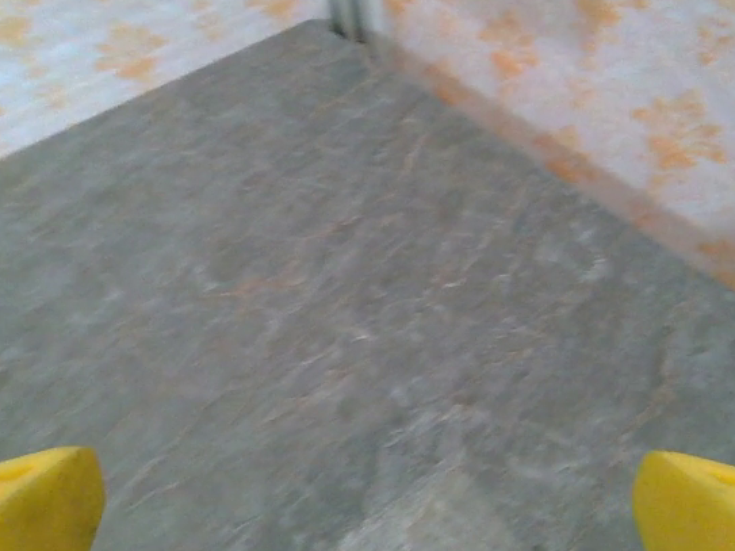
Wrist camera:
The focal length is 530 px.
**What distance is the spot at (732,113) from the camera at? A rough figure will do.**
27 cm

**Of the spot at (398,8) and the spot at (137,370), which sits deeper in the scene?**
the spot at (398,8)

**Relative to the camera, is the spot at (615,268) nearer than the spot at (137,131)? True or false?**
true

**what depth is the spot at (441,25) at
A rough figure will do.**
44 cm

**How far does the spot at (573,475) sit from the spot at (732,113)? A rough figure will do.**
20 cm

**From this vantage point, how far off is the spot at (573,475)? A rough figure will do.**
23 cm

